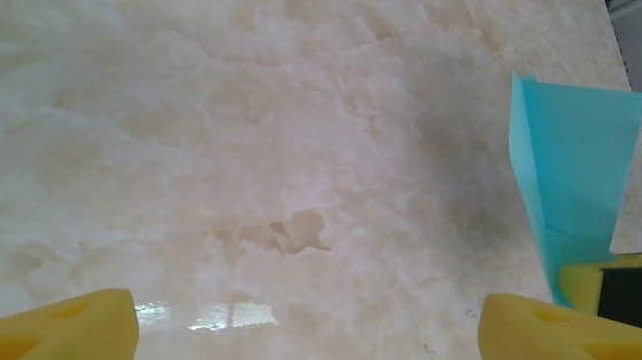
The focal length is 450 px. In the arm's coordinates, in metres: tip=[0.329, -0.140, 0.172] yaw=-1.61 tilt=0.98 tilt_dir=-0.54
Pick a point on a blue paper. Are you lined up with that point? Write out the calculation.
Blue paper: at (575, 135)
Where the gripper would land, going straight down: (116, 313)
Error right in the image ≈ 0.224 m
Error up in the image ≈ 0.104 m
Image right, in the arm's axes = (cos(yaw), sin(yaw)) = (cos(-1.61), sin(-1.61)) = (-0.039, -0.999)
Image up, in the arm's axes = (-sin(yaw), cos(yaw)) = (0.999, -0.039)
Move = error right × image right + error up × image up = 0.224 × (-0.039, -0.999) + 0.104 × (0.999, -0.039) = (0.095, -0.228) m
Target = tip + move = (0.329, -0.140) + (0.095, -0.228) = (0.424, -0.368) m
Length of the move = √(0.095² + (-0.228)²) = 0.247 m
Lined up (within 0.02 m)? 0.247 ≥ 0.02, so no
